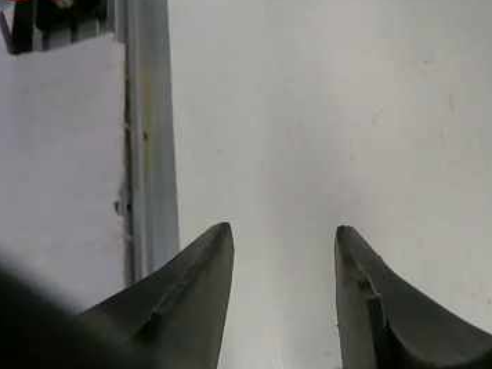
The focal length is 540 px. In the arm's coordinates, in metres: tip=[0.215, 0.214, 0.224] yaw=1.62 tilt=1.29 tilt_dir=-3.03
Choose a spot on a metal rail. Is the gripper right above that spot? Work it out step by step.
Metal rail: pixel (147, 89)
Where the gripper would land: (372, 332)
Offset right in the image: about -0.178 m
Offset up in the image: about 0.200 m
Image right, in the arm's axes = (cos(yaw), sin(yaw)) = (cos(1.62), sin(1.62)) = (-0.049, 0.999)
Image up, in the arm's axes = (-sin(yaw), cos(yaw)) = (-0.999, -0.049)
Move = offset right * image right + offset up * image up = -0.178 * (-0.049, 0.999) + 0.200 * (-0.999, -0.049) = (-0.191, -0.188) m
Goal = tip + move = (0.215, 0.214) + (-0.191, -0.188) = (0.024, 0.026) m
Distance to move = sqrt((-0.191)^2 + (-0.188)^2) = 0.268 m
Lined up (within 0.02 m)? 0.268 >= 0.02, so no
